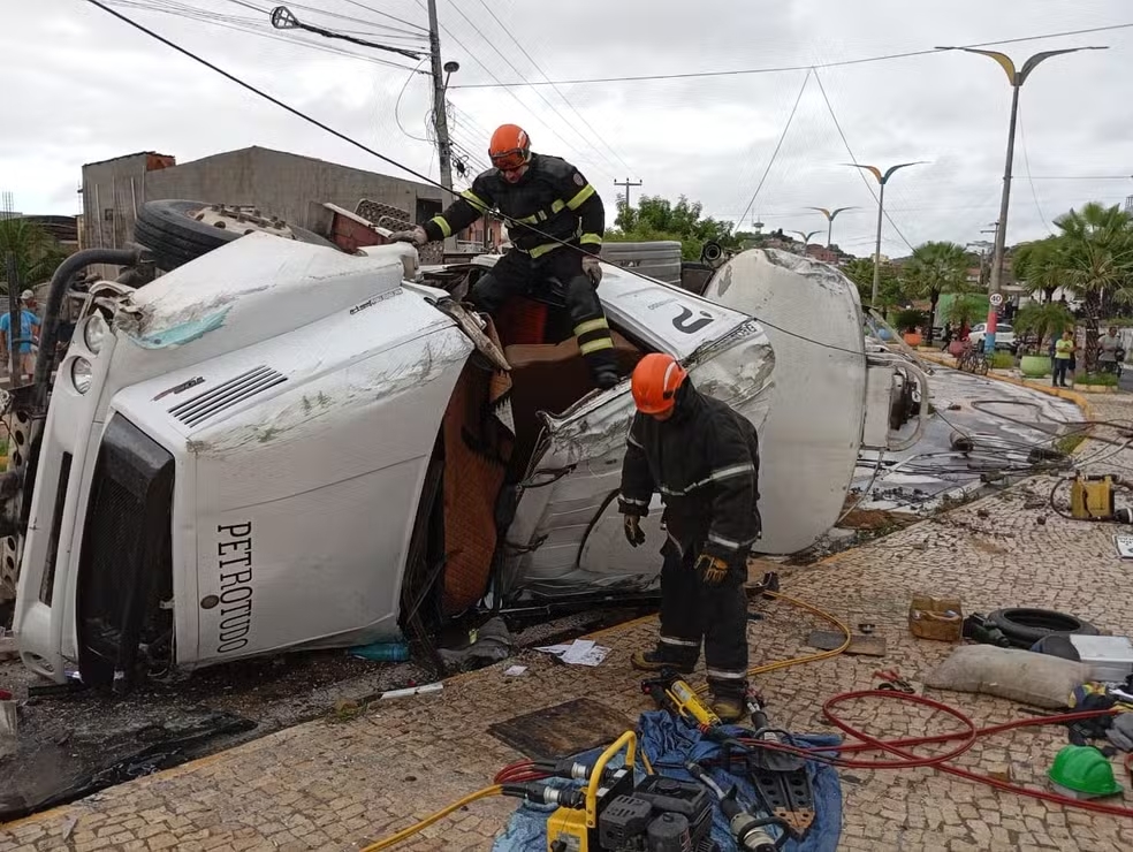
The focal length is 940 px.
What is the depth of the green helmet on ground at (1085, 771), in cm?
315.6
